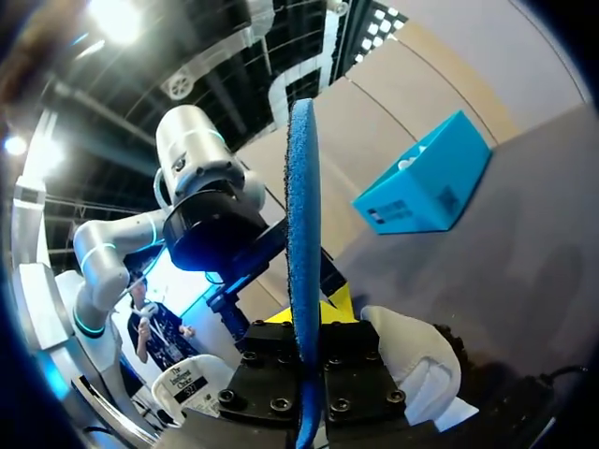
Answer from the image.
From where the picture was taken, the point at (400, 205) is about 39.5 centimeters away.
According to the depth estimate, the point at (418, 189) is 30.5 centimeters from the camera.
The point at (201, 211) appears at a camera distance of 11.5 centimeters.
